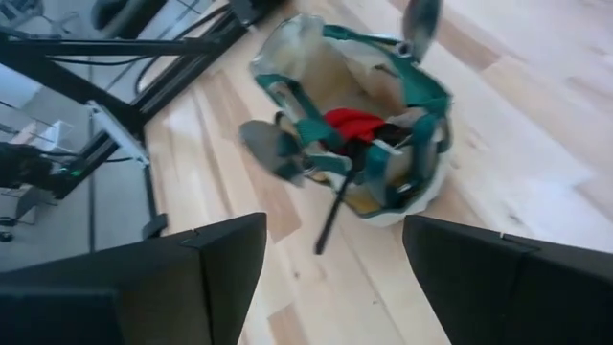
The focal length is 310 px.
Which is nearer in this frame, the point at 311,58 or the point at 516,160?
the point at 516,160

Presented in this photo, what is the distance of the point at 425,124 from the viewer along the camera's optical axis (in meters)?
0.18

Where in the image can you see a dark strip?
(330, 216)

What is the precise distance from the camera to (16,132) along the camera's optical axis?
3.05 meters

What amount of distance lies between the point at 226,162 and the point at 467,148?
340mm

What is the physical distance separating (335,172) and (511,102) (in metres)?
0.22

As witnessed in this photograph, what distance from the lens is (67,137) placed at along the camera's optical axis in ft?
9.06

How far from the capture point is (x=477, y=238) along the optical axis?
0.241 ft

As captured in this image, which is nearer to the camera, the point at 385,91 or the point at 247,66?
the point at 385,91

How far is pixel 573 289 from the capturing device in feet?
0.17

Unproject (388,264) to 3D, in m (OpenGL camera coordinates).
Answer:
(0.085, -0.094, -0.320)

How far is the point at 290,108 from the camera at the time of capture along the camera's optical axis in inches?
10.93

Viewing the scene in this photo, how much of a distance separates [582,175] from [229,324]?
323mm

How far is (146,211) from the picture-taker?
54.5cm

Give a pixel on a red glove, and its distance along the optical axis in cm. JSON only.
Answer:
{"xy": [353, 123], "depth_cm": 31.8}

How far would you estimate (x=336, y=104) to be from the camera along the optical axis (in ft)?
1.32

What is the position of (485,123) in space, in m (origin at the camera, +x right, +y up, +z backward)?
(0.187, 0.053, -0.322)

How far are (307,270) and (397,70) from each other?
0.780 feet
